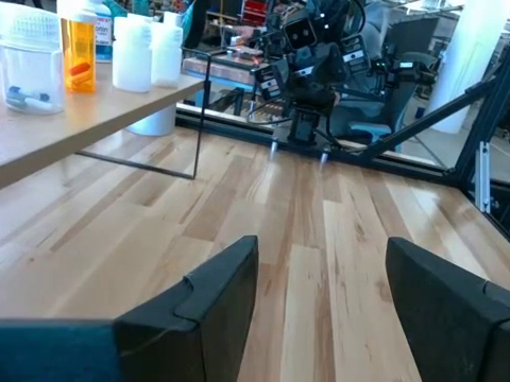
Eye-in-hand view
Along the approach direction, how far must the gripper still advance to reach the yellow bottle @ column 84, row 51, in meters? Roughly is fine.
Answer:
0.21 meters
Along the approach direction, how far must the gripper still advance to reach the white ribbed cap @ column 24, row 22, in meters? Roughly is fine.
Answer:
0.13 meters
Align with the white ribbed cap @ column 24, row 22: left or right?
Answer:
left
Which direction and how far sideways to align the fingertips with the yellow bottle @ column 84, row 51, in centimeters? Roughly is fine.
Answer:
left 19 centimeters
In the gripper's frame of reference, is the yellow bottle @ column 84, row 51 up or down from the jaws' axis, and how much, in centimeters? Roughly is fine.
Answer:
up 7 centimeters
